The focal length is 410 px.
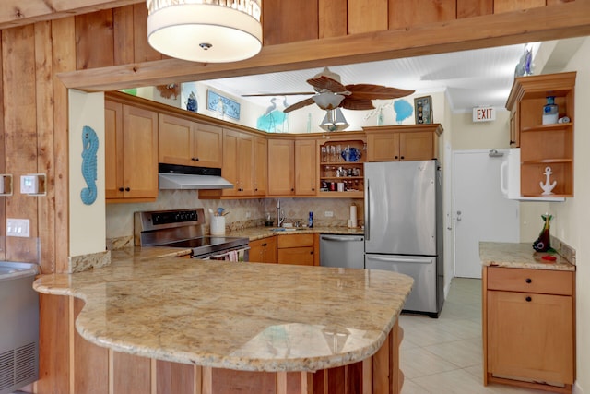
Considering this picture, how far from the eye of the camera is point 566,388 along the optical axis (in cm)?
286

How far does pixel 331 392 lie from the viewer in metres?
1.49

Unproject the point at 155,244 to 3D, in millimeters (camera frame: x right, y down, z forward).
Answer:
(-1314, 451, 3855)

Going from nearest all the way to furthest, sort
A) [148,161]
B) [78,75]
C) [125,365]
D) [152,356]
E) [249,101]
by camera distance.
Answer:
[152,356]
[125,365]
[78,75]
[148,161]
[249,101]

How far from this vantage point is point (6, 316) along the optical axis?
225 cm

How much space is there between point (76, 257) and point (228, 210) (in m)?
2.85

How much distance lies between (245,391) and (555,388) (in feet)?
8.26

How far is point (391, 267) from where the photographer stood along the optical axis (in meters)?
4.80

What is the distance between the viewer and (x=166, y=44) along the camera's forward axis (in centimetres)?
141

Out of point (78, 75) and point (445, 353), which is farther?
point (445, 353)

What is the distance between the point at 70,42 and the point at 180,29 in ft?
4.67

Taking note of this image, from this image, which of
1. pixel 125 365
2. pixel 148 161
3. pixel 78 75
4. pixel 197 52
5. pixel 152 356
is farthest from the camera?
pixel 148 161

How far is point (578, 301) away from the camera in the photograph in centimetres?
268

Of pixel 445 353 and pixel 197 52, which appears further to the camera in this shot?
pixel 445 353

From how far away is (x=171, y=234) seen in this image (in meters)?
4.12

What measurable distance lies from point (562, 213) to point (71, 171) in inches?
137

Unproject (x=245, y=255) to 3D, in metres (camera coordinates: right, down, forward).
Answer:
(-0.53, 0.62, 4.39)

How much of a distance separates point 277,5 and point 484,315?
2.53 meters

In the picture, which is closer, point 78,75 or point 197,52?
point 197,52

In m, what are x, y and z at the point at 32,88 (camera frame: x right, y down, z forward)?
(-1.60, -0.66, 2.49)

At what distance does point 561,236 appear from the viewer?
318cm

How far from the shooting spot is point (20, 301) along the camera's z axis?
91.5 inches

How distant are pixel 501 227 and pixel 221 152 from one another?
15.1ft
